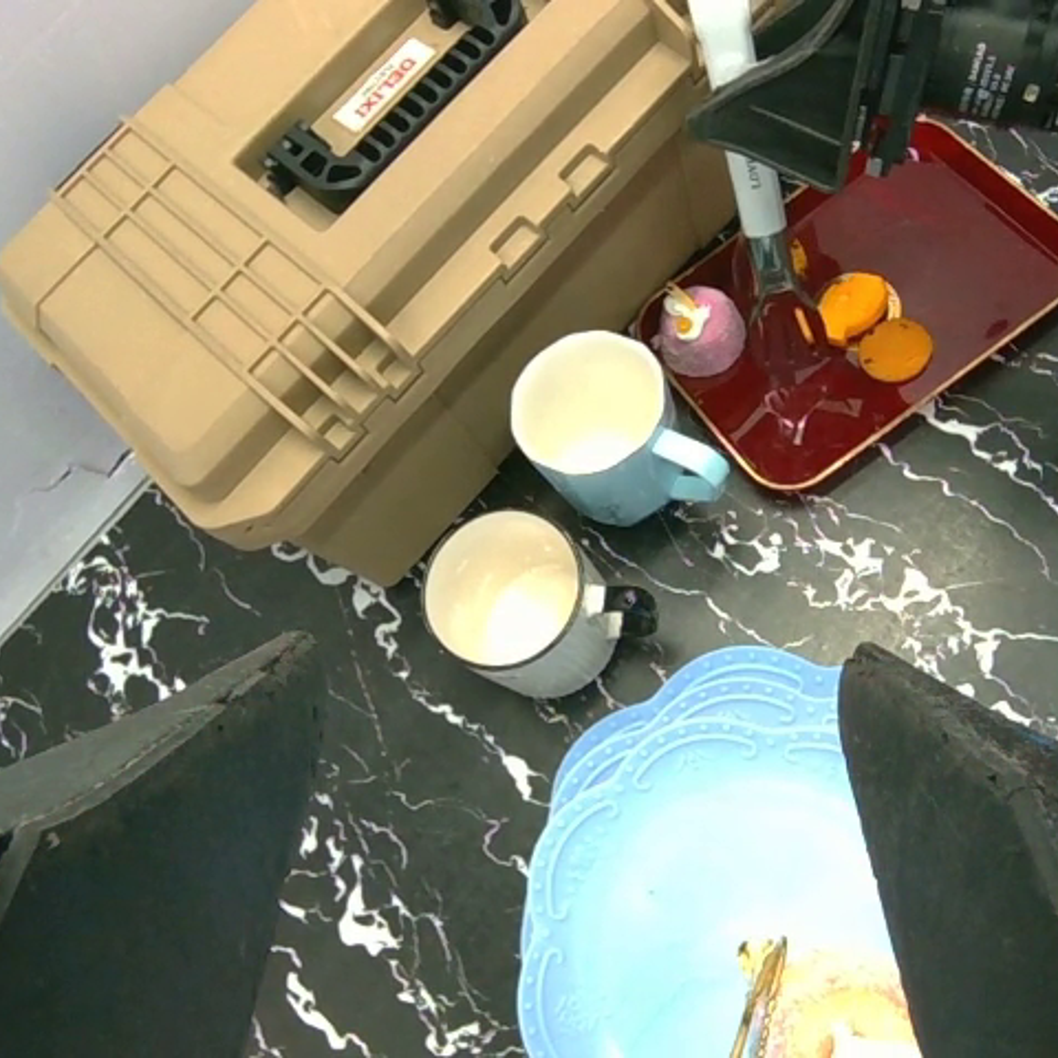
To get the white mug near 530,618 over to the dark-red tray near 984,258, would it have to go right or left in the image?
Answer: right
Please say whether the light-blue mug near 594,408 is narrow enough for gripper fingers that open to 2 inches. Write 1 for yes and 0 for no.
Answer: 0
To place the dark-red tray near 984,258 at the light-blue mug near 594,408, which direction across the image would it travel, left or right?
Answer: left
